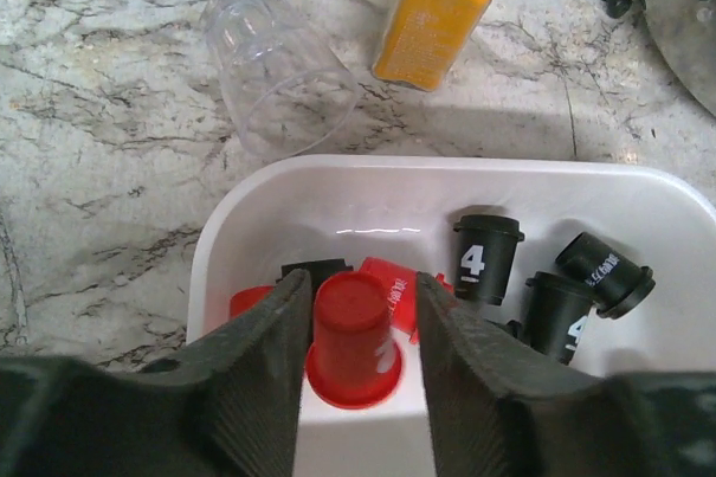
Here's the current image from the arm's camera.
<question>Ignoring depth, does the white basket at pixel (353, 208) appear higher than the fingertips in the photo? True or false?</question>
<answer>True</answer>
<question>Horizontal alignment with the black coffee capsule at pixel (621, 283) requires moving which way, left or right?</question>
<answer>Right</answer>
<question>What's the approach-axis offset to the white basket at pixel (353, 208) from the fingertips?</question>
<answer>About 0.070 m</answer>
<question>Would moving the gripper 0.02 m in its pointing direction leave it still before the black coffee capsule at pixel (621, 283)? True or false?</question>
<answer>True</answer>
